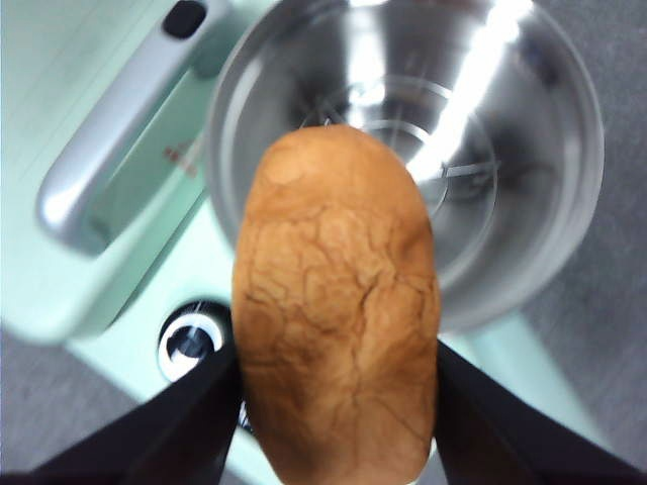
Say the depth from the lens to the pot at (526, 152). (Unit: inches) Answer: 8.1 inches
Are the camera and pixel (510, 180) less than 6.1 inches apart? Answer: No
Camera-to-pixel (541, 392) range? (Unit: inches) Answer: 11.6 inches
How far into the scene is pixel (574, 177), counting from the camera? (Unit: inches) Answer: 7.1 inches
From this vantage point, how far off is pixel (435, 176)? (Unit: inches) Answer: 9.3 inches
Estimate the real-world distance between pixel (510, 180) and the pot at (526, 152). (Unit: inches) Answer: 0.6 inches
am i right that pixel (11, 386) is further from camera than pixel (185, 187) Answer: Yes
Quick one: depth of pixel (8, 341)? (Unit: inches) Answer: 12.5 inches
